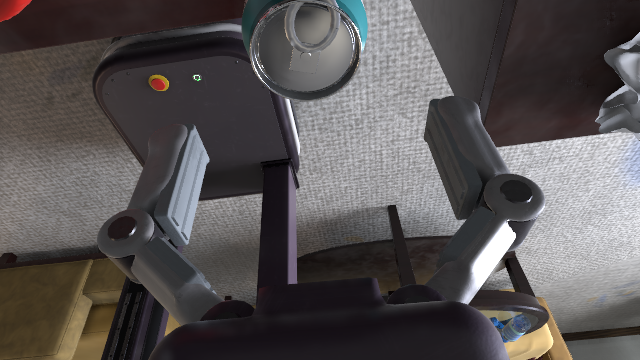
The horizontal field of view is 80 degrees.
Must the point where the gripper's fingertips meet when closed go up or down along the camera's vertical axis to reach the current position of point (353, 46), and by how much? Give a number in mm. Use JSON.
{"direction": "up", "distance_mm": 37}

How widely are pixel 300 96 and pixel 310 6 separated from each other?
39 mm

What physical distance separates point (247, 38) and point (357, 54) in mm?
44

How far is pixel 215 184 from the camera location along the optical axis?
1.241m

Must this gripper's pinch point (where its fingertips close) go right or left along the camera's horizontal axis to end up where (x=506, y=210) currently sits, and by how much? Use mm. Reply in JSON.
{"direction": "right", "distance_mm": 43}

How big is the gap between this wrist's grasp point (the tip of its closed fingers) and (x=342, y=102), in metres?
1.263

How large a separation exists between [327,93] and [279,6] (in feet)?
0.140

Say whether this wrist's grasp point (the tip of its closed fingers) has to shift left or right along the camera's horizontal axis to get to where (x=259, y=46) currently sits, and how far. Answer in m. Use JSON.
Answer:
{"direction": "left", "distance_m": 0.022}

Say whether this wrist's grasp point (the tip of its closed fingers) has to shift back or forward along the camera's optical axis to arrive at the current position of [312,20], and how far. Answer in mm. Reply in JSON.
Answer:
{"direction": "forward", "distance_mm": 23}

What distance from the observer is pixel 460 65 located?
1.526 feet

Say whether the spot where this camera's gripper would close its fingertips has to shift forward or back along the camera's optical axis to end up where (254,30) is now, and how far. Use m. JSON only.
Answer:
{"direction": "forward", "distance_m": 0.021}

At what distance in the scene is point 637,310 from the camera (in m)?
3.101

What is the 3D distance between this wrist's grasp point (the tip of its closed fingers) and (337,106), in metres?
1.272

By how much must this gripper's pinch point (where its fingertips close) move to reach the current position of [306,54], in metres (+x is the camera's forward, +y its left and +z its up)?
(0.031, 0.003, 0.034)

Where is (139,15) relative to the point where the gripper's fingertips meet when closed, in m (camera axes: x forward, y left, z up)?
(0.148, 0.125, 0.100)

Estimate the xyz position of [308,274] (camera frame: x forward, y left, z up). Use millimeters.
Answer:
(1901, 58, -473)

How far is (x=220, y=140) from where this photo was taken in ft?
3.598

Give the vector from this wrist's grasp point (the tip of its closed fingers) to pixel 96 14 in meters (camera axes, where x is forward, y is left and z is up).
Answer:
(0.146, 0.154, 0.099)

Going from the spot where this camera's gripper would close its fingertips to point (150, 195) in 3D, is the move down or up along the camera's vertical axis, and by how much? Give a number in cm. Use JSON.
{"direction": "down", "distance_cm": 2.0}

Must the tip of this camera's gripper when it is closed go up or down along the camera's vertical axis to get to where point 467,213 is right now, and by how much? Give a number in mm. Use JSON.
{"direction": "down", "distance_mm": 25}
